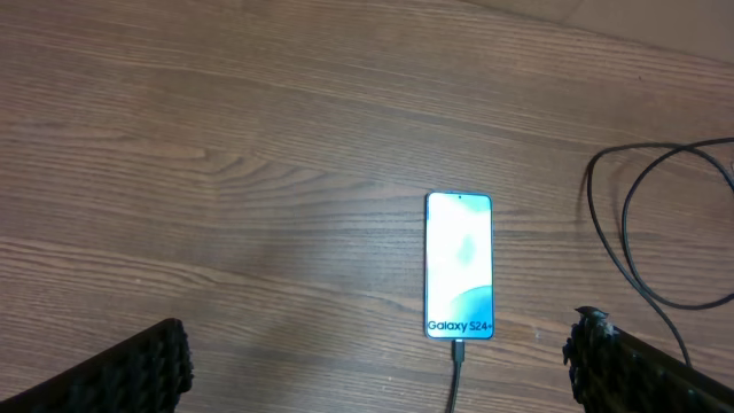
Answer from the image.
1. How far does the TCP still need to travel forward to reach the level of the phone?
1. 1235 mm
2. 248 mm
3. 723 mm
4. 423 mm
2. 248 mm
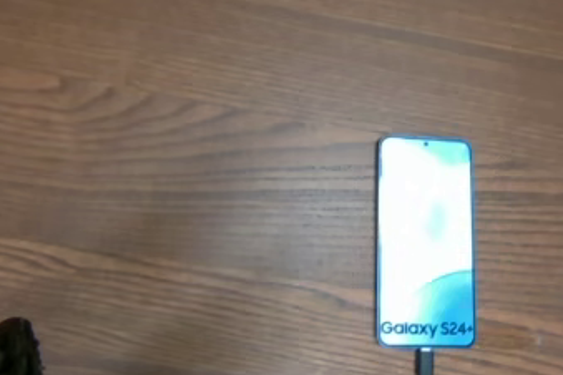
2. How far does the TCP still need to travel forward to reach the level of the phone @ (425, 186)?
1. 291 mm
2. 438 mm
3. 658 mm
1. 291 mm
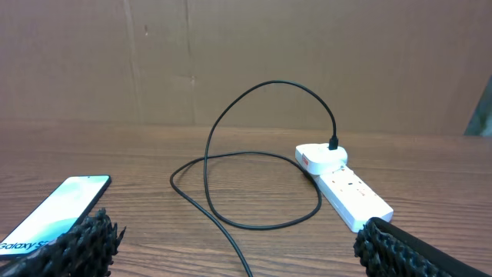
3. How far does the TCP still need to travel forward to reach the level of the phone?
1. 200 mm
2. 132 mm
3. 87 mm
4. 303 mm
1. 200 mm
